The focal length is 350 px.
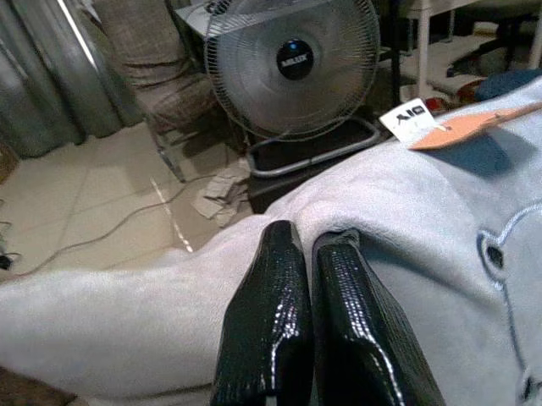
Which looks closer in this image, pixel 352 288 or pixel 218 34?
pixel 352 288

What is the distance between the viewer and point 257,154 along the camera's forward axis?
108.0 centimetres

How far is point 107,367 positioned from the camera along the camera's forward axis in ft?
0.358

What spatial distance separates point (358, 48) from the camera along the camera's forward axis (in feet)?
2.985

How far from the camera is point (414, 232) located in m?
0.096

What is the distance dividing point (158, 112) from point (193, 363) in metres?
1.499

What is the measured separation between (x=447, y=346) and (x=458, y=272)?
2.1cm

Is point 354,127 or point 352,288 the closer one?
point 352,288

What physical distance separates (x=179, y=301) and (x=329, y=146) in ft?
3.091

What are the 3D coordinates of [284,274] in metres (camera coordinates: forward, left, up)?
(0.069, -0.002, -0.014)

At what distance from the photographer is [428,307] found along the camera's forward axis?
0.097 metres

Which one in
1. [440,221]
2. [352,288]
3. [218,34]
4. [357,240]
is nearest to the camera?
[352,288]

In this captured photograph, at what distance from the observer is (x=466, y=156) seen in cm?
13.7

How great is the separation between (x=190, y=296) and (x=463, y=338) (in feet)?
0.265

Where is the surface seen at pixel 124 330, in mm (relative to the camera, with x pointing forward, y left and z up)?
(106, 46, -39)

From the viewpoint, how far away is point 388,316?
0.202 ft

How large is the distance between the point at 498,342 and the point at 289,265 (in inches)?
3.07

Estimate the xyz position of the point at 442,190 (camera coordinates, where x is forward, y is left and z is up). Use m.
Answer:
(0.123, -0.061, 0.004)

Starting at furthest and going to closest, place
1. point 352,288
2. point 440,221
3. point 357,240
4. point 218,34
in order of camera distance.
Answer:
point 218,34 → point 440,221 → point 357,240 → point 352,288

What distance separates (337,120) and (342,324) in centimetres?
97.9

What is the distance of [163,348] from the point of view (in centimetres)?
10.1

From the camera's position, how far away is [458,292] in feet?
0.325

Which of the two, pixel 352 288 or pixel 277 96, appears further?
pixel 277 96
